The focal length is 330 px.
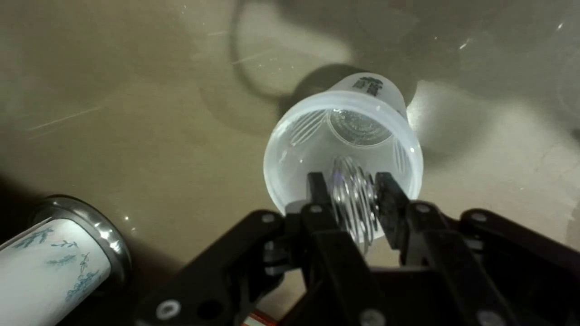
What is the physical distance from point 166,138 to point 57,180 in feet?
0.749

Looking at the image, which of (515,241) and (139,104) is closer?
(515,241)

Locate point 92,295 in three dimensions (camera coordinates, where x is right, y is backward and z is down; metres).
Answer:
(-0.326, -0.543, 0.215)

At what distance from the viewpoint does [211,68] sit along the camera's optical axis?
33.2 cm

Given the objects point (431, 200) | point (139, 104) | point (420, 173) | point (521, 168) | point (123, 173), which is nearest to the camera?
point (420, 173)

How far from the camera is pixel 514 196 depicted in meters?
0.293

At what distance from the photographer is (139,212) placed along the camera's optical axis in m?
0.464

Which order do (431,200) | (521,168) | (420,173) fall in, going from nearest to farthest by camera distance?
1. (420,173)
2. (521,168)
3. (431,200)

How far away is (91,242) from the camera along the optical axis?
0.479 metres

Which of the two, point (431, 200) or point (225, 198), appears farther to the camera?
point (225, 198)

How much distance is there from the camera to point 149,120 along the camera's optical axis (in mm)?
386

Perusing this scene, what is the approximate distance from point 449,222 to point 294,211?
62 millimetres

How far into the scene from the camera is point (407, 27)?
0.263 metres

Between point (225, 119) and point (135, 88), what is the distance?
0.372 ft

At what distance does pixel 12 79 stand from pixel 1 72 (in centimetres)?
1.8

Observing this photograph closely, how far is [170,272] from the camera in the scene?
1.646ft

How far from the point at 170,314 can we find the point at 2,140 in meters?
0.578

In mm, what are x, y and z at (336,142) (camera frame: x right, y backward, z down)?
(41, -310, -20)

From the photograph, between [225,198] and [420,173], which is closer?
[420,173]

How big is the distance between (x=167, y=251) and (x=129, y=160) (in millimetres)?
144

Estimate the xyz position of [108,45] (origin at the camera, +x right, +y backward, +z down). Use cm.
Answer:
(-19.9, -35.9, -12.8)

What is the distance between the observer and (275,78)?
1.036 ft

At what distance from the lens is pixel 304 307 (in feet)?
0.274
